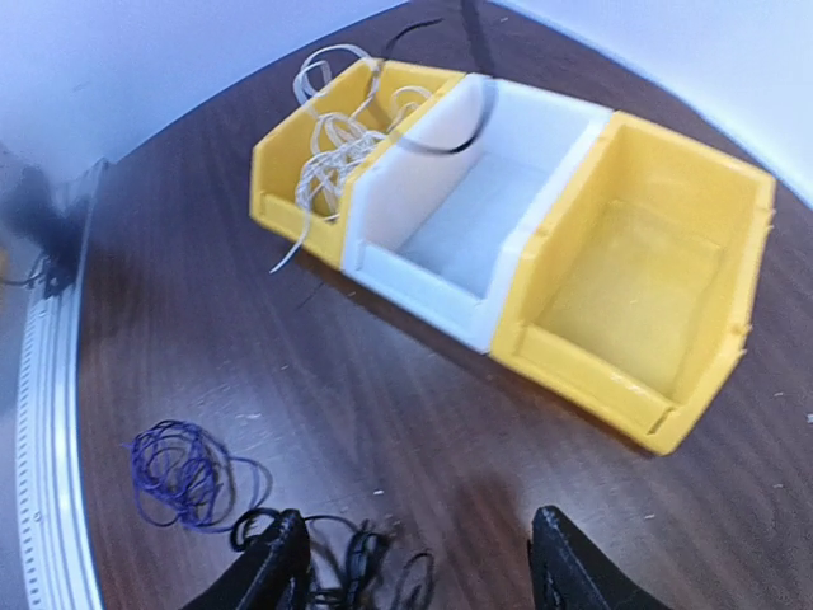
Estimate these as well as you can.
**How much approach distance remains between the fingertips and the small yellow bin at column 283, row 151?**
approximately 30.3 centimetres

**In this picture, the white plastic bin at column 441, row 225 is left of the gripper or right?**
right

**To center the small yellow bin at column 283, row 151 on the gripper's axis, what sideways and vertical motion is required?**
11.3 centimetres left; 6.7 centimetres up

**Relative to the gripper, how far over to the left or right is the yellow plastic bin at column 625, row 318?**
13.8 centimetres right

**Along the approach axis only, how far from the fingertips to the yellow plastic bin at column 625, row 318?**
approximately 17.4 centimetres

